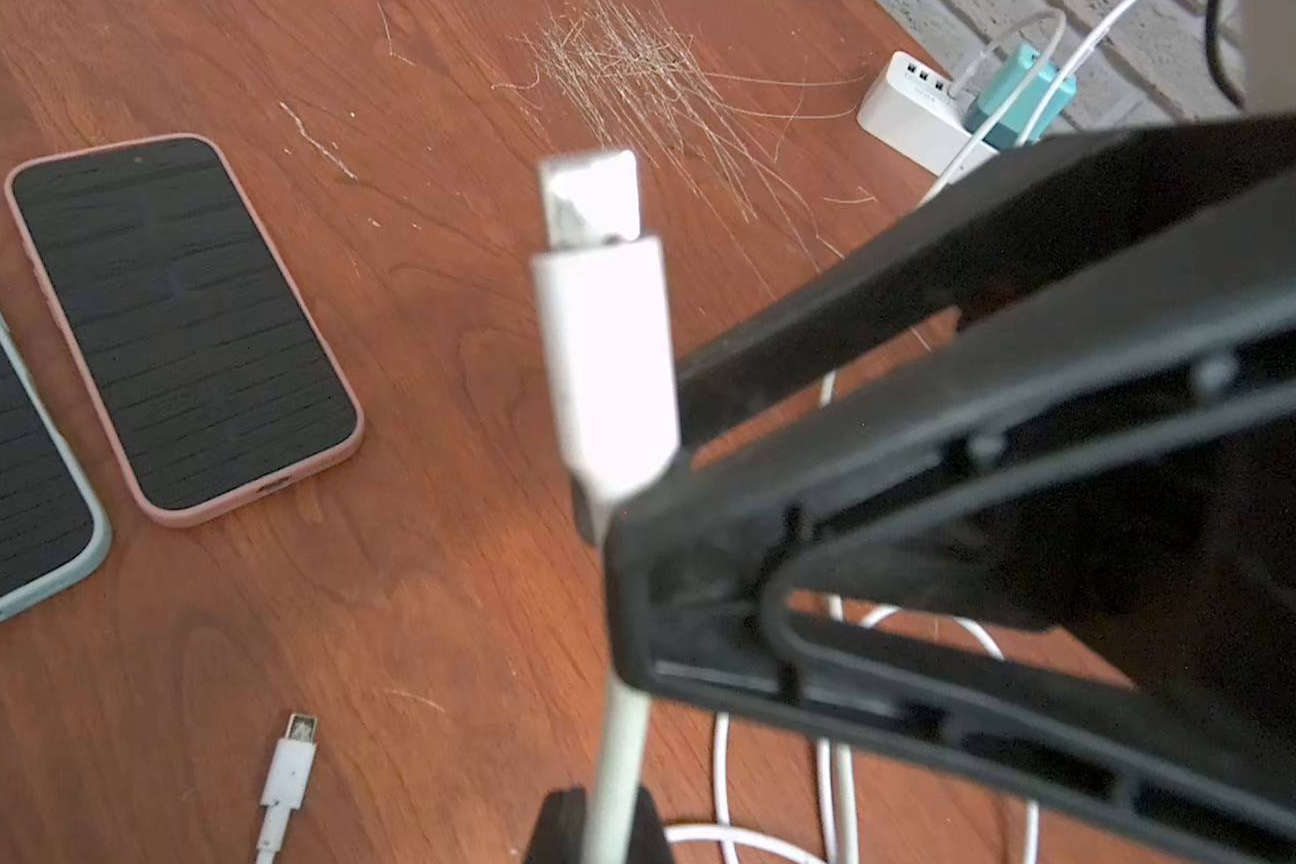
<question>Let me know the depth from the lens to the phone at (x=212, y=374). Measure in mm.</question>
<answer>237 mm</answer>
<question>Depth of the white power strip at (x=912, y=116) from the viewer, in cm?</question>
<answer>44.1 cm</answer>
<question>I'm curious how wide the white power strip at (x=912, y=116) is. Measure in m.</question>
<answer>0.069 m</answer>
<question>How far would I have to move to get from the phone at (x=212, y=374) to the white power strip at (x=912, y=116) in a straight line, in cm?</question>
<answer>43.4 cm</answer>
